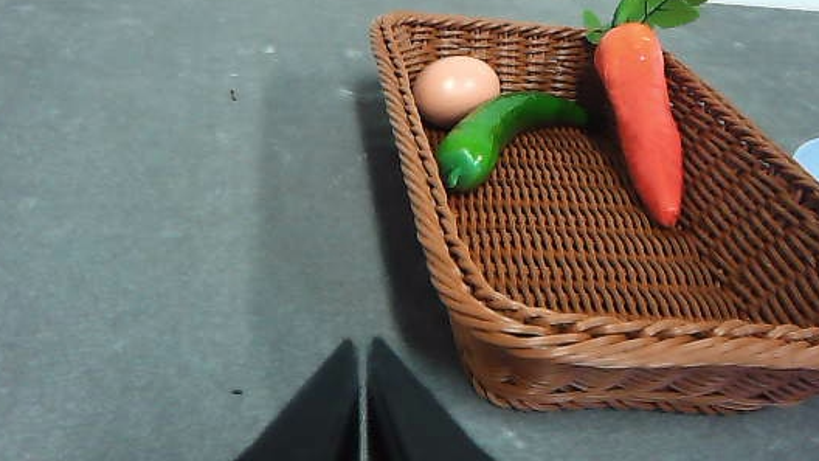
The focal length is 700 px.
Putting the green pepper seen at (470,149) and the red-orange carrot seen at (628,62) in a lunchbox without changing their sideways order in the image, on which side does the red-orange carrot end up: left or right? right
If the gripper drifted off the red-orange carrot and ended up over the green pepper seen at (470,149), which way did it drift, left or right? left
